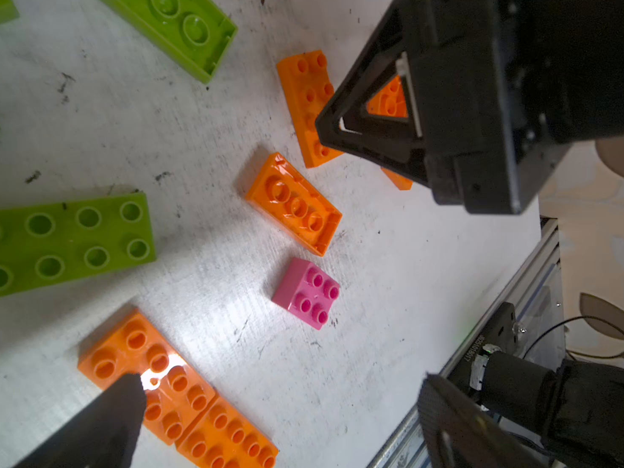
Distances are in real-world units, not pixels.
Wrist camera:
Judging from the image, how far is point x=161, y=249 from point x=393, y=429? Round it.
about 26cm
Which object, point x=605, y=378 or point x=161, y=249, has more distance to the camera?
point x=605, y=378
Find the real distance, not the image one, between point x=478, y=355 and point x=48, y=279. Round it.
about 39cm
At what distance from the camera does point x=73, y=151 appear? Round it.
about 11cm
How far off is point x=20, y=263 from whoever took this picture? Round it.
about 10cm
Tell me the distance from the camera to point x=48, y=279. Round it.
about 10cm
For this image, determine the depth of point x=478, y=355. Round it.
about 35cm
